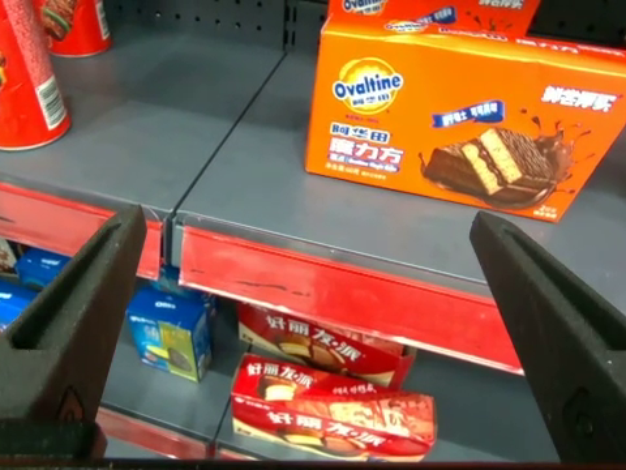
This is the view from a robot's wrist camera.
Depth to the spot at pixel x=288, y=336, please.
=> About 649 mm.
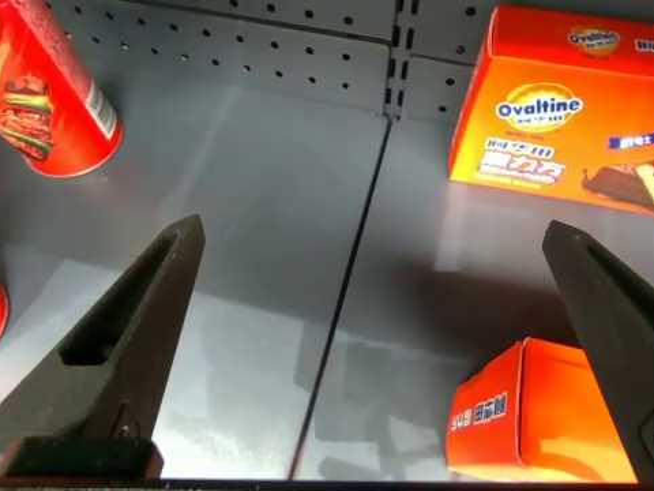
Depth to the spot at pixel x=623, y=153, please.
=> About 260 mm.
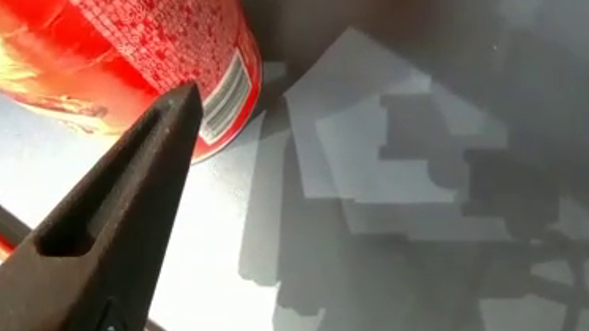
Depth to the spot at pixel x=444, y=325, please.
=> About 177 mm.
